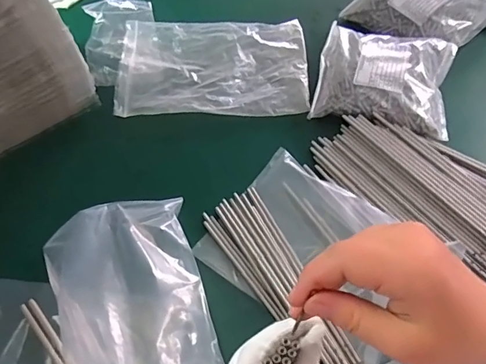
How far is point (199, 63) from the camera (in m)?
0.696
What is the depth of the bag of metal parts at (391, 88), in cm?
66.6
